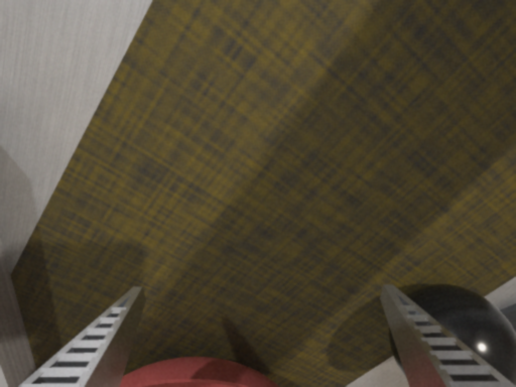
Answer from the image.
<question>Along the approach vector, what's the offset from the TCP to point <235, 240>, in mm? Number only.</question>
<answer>39</answer>
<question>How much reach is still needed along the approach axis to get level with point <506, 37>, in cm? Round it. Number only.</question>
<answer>4</answer>
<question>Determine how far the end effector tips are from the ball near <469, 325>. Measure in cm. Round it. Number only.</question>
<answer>9</answer>
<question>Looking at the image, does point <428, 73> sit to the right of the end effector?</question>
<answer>yes</answer>
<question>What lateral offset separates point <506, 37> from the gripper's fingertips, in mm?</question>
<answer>right by 89</answer>
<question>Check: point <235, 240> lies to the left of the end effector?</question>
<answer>yes</answer>
